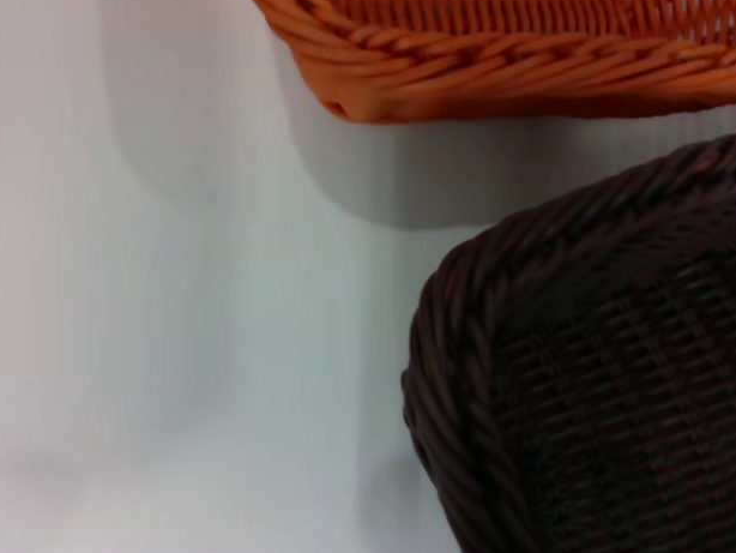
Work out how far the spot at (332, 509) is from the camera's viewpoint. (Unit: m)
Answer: Approximately 0.242 m.
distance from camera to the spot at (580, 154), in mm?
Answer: Approximately 291 mm.
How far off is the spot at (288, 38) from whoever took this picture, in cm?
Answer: I'd say 17.0 cm.
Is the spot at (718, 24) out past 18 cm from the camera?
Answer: Yes.
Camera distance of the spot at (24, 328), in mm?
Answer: Looks like 228 mm.
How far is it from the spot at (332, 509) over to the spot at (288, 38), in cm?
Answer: About 15.1 cm.
